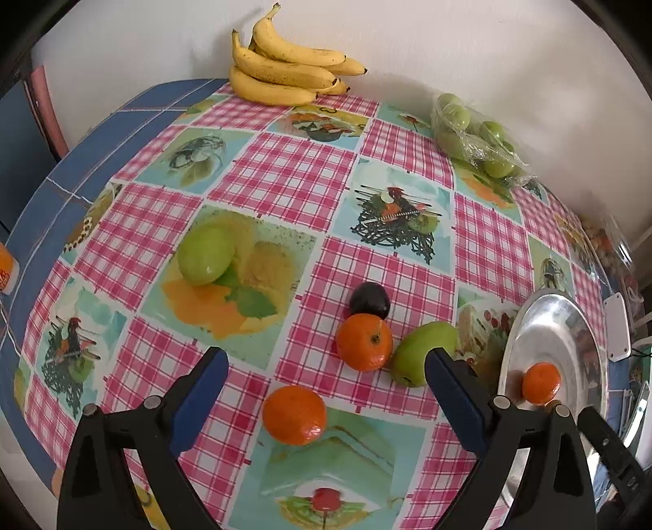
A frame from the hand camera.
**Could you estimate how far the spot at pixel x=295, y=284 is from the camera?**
185 mm

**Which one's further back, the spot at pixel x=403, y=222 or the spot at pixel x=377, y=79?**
the spot at pixel x=377, y=79

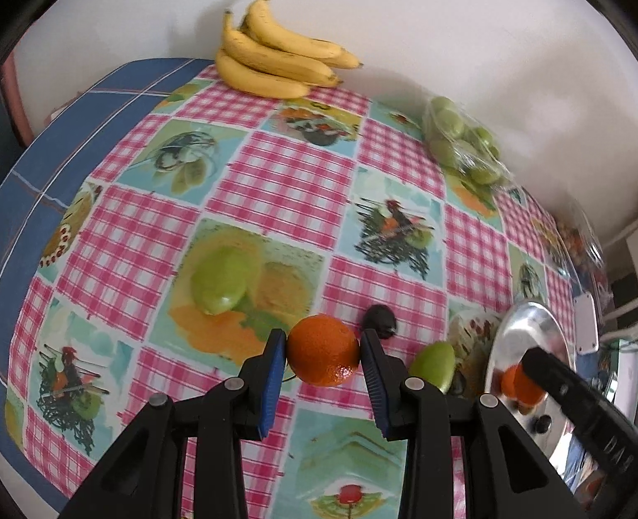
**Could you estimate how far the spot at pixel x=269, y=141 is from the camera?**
260 mm

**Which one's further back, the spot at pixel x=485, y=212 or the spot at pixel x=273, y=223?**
the spot at pixel x=485, y=212

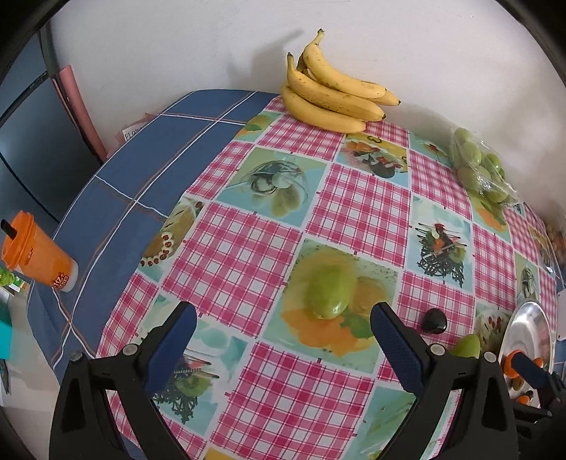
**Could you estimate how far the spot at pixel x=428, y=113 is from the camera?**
304 mm

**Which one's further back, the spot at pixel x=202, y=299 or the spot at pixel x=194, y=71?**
the spot at pixel x=194, y=71

